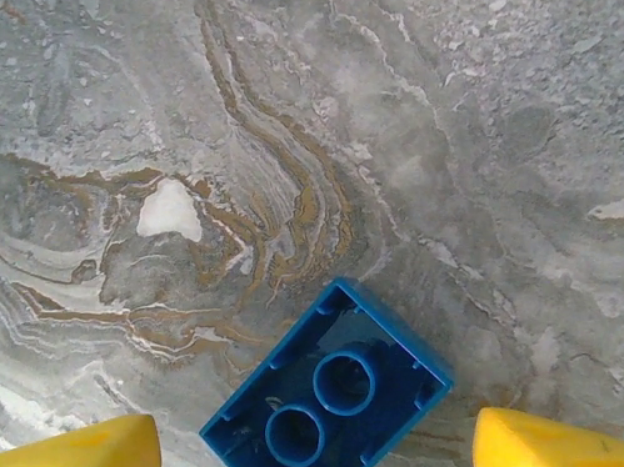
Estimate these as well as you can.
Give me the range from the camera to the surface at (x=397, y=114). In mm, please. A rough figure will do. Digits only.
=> 126
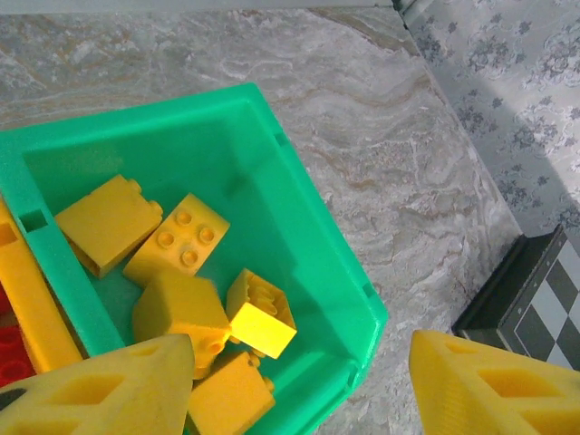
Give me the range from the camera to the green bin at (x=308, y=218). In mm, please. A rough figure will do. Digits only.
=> 183
